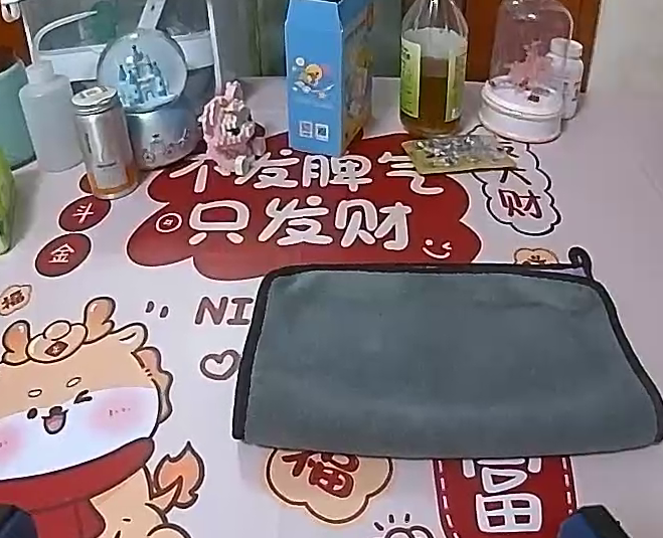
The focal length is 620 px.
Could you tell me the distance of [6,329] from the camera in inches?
18.90

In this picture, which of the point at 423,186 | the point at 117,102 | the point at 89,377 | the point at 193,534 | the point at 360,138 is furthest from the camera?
the point at 360,138

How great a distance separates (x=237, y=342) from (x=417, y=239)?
0.648 ft

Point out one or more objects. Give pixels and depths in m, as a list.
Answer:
- grey towel (447, 362): 0.437 m
- oil bottle (434, 56): 0.645 m
- blue carton (328, 67): 0.611 m

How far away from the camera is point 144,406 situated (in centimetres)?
42.1

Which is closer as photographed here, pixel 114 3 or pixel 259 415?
pixel 259 415

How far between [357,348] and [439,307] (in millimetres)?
80

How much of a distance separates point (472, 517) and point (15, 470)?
0.311 m

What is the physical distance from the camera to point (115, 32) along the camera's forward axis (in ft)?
2.204

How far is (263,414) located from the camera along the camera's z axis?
38.0 cm

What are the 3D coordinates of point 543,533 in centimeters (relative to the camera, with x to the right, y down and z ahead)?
(13.5, 16.1, 34.5)

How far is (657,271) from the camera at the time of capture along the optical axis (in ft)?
1.763

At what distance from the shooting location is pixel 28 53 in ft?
2.319

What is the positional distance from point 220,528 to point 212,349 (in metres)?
0.150

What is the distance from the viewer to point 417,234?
22.52 inches

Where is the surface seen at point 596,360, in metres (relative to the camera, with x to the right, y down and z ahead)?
(0.199, 0.064, 0.431)

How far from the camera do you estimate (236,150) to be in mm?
654

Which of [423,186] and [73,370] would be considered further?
[423,186]
